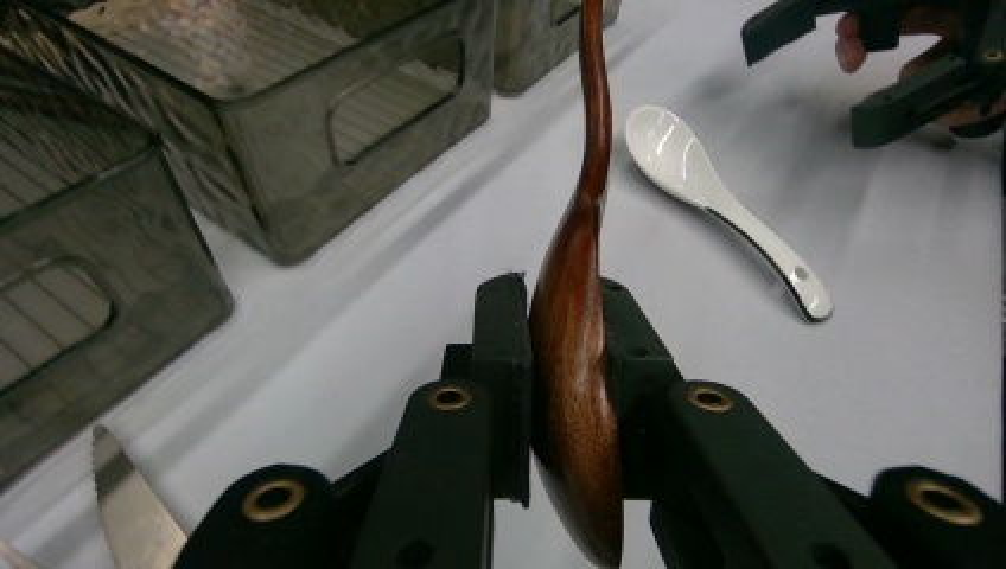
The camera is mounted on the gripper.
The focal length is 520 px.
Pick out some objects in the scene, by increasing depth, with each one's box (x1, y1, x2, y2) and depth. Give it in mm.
- serrated knife: [93, 424, 187, 569], 147 mm
- transparent gray plastic bin: [0, 50, 233, 486], 147 mm
- transparent gray plastic bin: [0, 0, 496, 263], 171 mm
- white ceramic spoon: [626, 107, 833, 322], 267 mm
- transparent gray plastic bin: [494, 0, 622, 95], 293 mm

